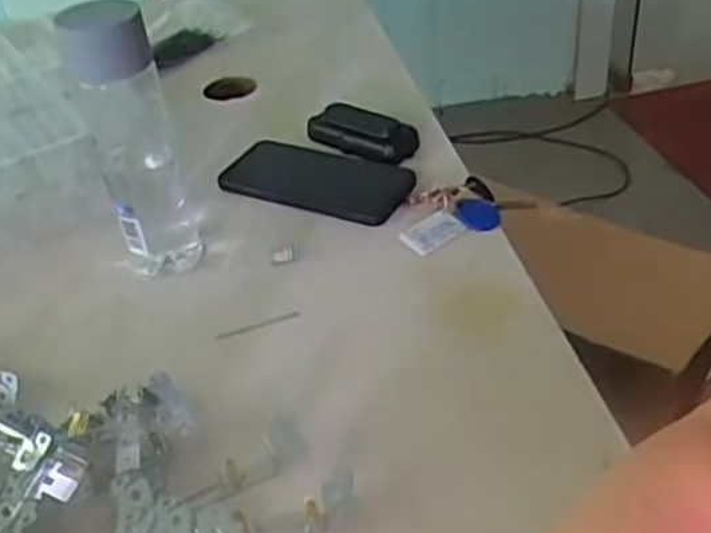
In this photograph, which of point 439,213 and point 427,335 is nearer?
point 427,335

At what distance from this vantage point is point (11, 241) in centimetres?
66.2

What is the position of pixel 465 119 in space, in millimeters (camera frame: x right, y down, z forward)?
(361, -483, 2633)

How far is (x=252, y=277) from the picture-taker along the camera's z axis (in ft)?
2.05

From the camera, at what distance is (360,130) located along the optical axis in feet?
2.47

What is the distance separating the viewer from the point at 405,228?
64.8 centimetres

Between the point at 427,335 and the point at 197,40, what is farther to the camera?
the point at 197,40

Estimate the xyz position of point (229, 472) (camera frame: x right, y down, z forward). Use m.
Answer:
(-0.072, 0.118, 0.464)

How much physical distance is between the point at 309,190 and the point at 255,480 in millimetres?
344

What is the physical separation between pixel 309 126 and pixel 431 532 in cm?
45.6

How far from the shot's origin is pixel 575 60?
2.59 metres

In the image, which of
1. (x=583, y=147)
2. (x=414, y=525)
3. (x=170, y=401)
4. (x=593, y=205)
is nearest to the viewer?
(x=414, y=525)

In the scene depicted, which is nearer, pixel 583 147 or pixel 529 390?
pixel 529 390

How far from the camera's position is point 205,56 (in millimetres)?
961

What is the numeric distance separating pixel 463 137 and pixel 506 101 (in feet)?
0.85

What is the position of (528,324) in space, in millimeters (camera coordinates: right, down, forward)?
(115, 39, 533)

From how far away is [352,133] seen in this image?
0.75 meters

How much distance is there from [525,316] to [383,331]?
9.7 centimetres

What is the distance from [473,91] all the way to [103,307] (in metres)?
2.12

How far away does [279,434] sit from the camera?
468mm

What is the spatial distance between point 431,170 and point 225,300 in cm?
23.7

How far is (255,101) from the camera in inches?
32.95

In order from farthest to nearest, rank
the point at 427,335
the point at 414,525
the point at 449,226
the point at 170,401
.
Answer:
the point at 449,226, the point at 427,335, the point at 170,401, the point at 414,525
